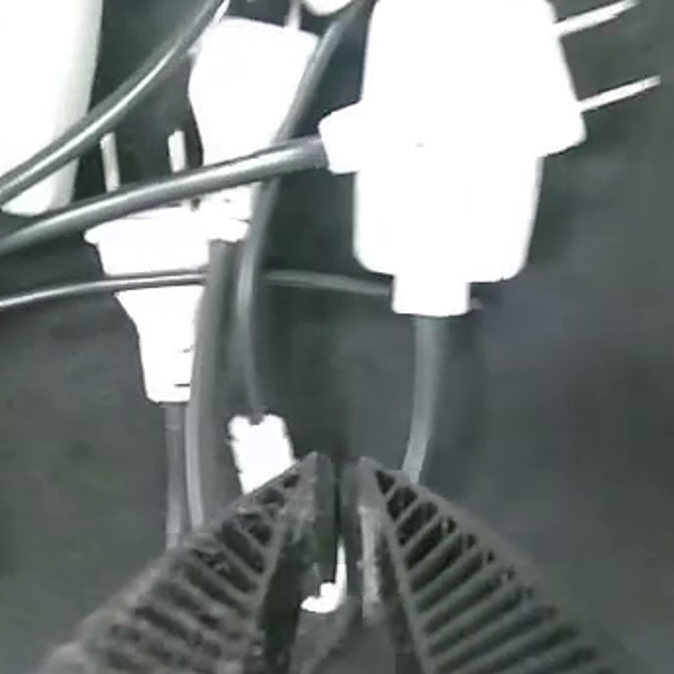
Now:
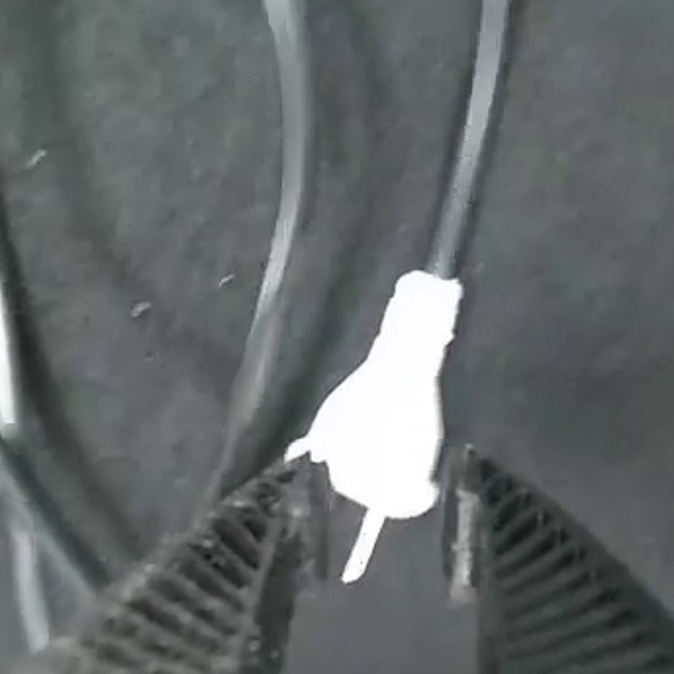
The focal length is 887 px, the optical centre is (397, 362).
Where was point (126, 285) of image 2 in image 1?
hidden
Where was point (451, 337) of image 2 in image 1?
hidden
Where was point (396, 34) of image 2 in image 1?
[517, 392]
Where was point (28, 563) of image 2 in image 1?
out of view
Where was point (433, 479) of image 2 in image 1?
out of view
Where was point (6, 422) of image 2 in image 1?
hidden
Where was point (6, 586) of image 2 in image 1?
out of view
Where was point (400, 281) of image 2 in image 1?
hidden
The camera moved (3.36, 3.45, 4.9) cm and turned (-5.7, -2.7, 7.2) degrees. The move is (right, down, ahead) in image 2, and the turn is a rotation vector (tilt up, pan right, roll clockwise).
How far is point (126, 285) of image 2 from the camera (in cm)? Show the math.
Match in image 1: hidden, so can't triangulate
Estimated depth ≈ 14.9 cm
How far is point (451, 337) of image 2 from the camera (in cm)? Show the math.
Match in image 1: hidden, so can't triangulate
Estimated depth ≈ 15.5 cm
